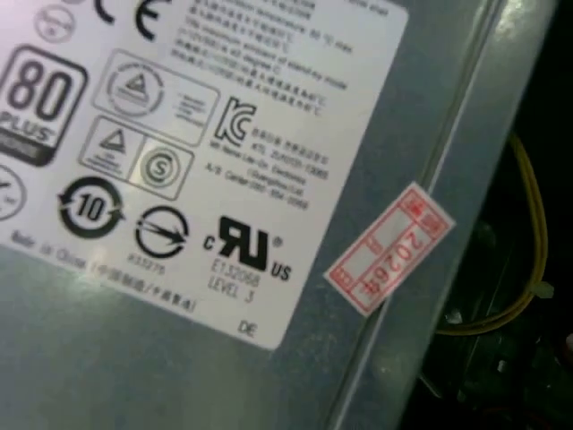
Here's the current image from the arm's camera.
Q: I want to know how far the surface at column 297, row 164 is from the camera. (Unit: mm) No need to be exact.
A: approx. 41 mm
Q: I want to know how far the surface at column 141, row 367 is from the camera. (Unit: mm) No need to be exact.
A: approx. 39 mm
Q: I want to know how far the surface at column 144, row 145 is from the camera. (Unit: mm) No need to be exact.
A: approx. 40 mm
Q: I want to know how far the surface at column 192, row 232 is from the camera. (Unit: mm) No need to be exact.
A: approx. 40 mm
